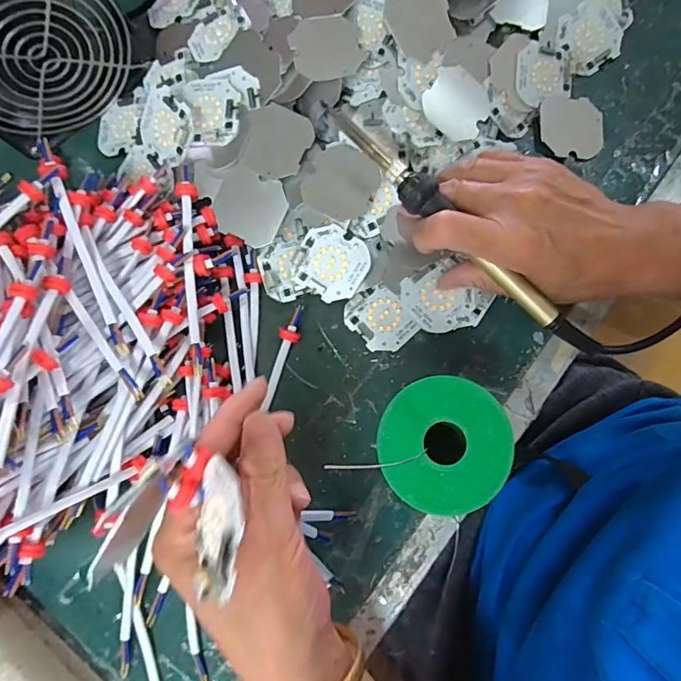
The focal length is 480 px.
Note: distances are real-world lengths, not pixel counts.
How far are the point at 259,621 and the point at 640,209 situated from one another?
283 mm

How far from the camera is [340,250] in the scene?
31.9 centimetres

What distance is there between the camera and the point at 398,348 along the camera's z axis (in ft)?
1.050

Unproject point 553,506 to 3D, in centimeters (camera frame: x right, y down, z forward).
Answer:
(16.0, 12.4, 34.5)

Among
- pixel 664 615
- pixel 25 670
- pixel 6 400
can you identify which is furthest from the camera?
pixel 25 670

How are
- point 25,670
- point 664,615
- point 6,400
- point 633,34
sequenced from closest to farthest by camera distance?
point 664,615, point 6,400, point 25,670, point 633,34

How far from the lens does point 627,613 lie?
0.217 metres

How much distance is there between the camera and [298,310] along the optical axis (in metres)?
0.325

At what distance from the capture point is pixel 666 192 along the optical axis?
1.025 feet

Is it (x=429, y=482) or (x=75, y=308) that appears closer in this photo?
(x=429, y=482)

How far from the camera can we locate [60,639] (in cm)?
31.6

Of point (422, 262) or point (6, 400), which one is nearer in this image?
point (6, 400)

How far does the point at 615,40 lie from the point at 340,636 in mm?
439

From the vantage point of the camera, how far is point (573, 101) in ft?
1.088

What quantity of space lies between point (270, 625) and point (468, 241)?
0.200 m

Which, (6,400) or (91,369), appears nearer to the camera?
(6,400)

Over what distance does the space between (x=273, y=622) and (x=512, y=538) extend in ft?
0.766

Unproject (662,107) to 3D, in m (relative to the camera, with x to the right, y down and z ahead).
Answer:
(0.239, -0.173, 0.325)

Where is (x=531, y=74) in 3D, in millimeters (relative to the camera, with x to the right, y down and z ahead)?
(139, -193, 327)

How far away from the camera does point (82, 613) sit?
0.319 m

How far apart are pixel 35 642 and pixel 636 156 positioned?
501mm

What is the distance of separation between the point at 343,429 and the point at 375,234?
0.132 m

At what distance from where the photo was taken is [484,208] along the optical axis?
255 mm
